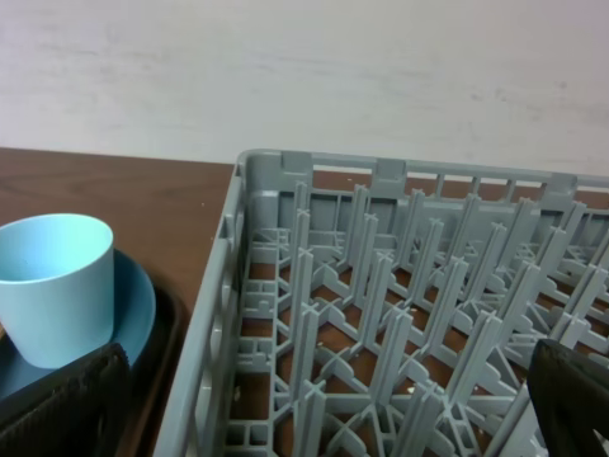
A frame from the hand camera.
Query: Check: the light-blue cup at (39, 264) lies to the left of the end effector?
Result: Yes
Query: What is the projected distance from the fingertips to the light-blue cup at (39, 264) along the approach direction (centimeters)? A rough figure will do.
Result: 17
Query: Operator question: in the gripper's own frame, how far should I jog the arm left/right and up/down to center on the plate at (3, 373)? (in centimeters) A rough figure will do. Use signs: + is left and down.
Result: [21, 12]
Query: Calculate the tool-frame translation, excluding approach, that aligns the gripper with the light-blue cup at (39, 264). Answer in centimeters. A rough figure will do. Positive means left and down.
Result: [19, 7]
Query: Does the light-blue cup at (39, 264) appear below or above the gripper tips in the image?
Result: Above
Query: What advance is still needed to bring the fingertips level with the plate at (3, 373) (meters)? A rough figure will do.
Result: 0.13
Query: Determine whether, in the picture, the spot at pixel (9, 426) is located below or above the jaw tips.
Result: Below
